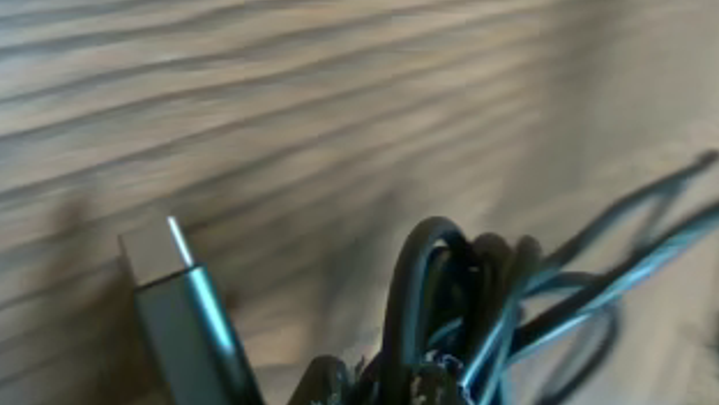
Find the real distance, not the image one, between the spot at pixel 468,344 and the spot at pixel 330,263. 41 mm
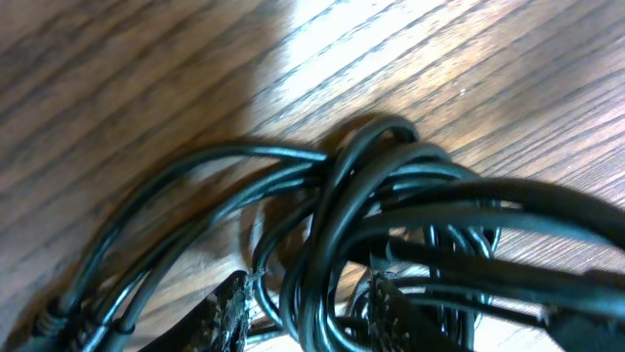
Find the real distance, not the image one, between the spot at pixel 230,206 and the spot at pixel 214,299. 28 mm
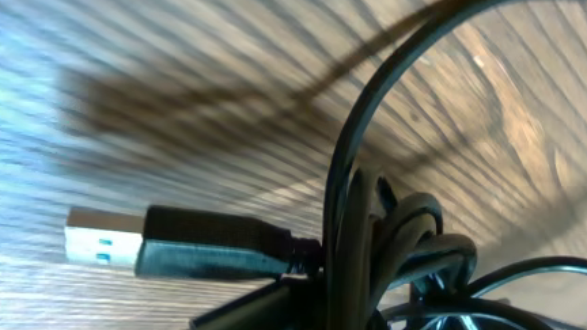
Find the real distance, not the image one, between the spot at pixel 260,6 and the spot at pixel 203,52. 14 mm
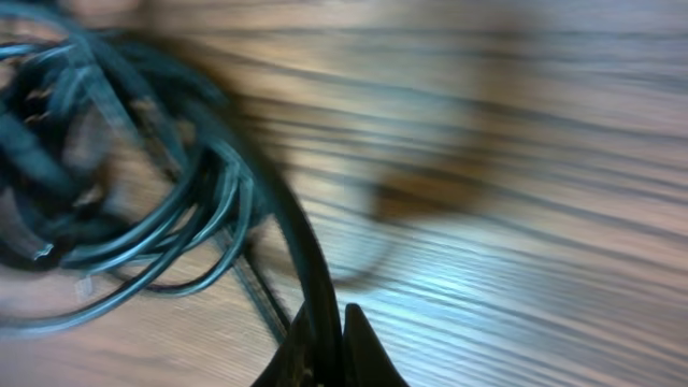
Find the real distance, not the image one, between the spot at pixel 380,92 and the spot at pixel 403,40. 15 mm
